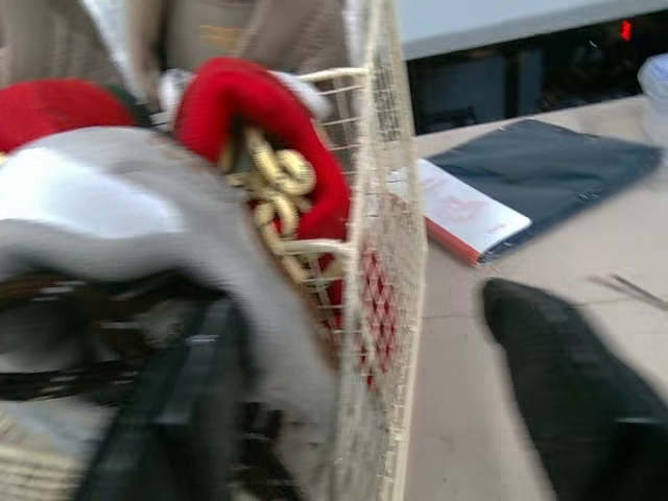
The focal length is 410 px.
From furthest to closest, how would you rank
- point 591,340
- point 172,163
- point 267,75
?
1. point 267,75
2. point 172,163
3. point 591,340

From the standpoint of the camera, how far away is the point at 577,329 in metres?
0.071

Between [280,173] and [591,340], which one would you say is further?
[280,173]

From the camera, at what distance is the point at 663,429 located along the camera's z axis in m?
0.057

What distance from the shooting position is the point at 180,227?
0.081 m

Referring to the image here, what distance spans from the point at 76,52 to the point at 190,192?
0.583 feet

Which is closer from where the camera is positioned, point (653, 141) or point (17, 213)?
point (17, 213)

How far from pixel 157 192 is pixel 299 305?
0.041 meters

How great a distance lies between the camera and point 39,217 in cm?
7.3

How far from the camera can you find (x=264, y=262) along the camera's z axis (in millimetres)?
96

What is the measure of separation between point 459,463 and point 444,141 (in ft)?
1.297

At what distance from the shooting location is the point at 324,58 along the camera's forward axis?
167mm

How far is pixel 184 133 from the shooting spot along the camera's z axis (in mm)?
124

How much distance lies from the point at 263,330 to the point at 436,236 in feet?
0.927

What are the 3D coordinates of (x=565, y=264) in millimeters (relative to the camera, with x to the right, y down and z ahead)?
(176, 8, 304)

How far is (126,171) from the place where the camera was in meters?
0.085

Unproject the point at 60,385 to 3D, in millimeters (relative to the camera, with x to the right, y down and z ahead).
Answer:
(-55, 26, 81)

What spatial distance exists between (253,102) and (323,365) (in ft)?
0.277

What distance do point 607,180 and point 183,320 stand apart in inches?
15.47

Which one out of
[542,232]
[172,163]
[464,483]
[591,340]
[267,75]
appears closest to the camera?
[591,340]

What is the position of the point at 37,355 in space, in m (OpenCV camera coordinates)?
(-0.058, 0.020, 0.080)

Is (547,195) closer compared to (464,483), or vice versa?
(464,483)

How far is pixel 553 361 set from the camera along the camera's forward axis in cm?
7.0
